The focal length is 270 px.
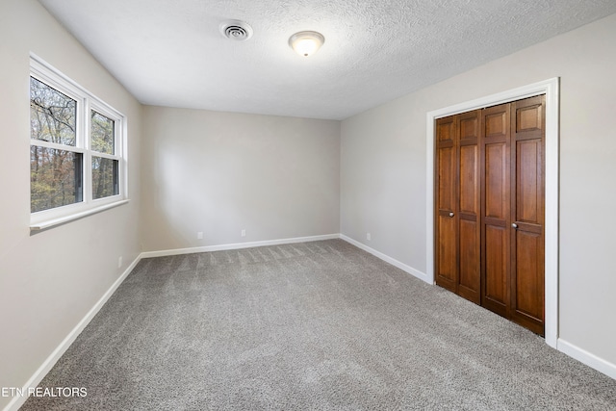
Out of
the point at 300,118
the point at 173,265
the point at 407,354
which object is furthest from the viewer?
the point at 300,118

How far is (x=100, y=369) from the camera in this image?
1900mm

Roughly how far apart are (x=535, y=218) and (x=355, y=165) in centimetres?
312

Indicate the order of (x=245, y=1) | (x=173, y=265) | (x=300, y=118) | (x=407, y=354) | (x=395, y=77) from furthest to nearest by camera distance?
(x=300, y=118) > (x=173, y=265) > (x=395, y=77) > (x=407, y=354) > (x=245, y=1)

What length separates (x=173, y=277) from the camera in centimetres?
364

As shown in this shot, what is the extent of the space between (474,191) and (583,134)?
3.34ft

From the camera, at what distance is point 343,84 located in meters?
3.36

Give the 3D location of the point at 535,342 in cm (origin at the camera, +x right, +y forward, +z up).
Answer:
(187, 224, -112)

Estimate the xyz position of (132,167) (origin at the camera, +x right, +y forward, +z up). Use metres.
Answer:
(-2.54, 3.95, 0.54)

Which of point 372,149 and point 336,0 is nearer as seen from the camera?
point 336,0

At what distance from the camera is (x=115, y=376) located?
5.99 ft

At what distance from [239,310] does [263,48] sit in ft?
8.20

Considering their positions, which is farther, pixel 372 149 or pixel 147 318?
pixel 372 149

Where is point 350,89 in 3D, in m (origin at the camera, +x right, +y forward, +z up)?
(0.56, 3.55, 1.51)

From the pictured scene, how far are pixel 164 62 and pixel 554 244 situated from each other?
12.6 ft

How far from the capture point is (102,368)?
1909 millimetres

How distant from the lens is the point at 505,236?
263cm

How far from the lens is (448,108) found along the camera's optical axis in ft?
10.2

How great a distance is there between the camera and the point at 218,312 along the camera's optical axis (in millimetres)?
2736

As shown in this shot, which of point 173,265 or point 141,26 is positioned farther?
point 173,265

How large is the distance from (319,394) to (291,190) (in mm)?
4026

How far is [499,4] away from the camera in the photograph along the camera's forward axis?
179 centimetres

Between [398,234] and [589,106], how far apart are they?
2.45m
